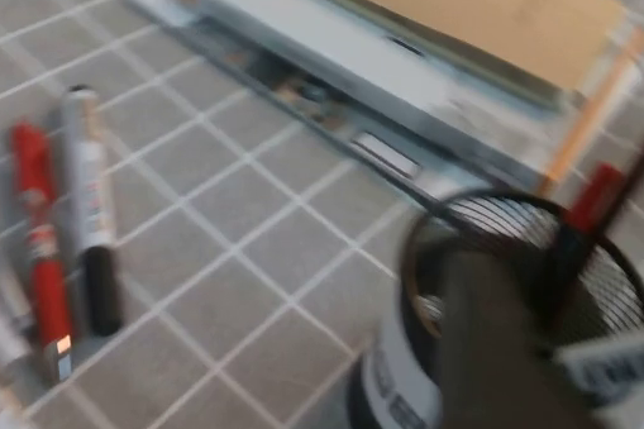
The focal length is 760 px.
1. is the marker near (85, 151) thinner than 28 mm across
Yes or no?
yes
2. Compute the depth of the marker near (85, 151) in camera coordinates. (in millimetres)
around 379 mm
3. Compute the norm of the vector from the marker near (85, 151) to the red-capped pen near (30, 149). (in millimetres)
around 27 mm
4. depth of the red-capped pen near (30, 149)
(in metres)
around 0.381 m
